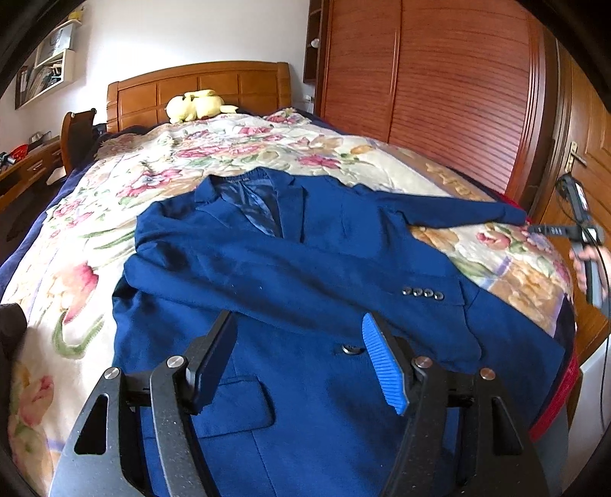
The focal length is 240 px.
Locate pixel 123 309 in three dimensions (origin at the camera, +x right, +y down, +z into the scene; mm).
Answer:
(-203, 61, 209)

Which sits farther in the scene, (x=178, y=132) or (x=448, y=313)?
(x=178, y=132)

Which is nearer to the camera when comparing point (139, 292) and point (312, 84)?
point (139, 292)

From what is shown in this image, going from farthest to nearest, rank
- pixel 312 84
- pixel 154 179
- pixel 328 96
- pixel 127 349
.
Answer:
pixel 312 84 > pixel 328 96 > pixel 154 179 > pixel 127 349

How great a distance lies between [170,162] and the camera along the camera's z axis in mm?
683

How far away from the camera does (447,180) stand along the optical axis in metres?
0.58

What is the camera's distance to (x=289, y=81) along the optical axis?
151.5cm

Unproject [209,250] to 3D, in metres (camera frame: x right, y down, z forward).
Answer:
(-0.126, -0.008, 0.308)

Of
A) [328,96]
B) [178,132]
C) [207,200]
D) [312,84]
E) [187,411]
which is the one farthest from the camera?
[312,84]

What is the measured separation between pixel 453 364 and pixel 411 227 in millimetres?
295

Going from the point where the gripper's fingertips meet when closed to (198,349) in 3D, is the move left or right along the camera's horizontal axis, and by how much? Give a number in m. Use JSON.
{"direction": "left", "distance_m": 0.037}

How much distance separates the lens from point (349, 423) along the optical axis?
13.9 cm

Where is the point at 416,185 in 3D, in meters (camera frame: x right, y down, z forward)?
(0.320, -0.196, 0.572)

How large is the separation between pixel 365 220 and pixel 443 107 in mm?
757

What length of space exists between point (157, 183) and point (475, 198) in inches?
34.83

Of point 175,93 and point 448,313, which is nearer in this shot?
point 448,313

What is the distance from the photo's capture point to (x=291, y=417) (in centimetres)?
14.8

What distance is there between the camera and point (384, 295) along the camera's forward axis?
26.5cm

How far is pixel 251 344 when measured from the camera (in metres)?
0.20

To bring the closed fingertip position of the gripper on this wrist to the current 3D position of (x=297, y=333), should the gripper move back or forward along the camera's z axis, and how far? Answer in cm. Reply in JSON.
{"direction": "forward", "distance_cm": 8.6}

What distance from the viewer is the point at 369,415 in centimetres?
14.3

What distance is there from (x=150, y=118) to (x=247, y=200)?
1.48 meters

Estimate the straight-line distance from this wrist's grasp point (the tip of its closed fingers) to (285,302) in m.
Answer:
0.12

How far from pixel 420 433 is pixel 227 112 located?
1634 mm

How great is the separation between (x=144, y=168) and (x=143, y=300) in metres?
0.62

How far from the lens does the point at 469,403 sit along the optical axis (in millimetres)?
48

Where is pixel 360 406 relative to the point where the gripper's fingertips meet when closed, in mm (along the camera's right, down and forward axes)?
(46, 80, 20)
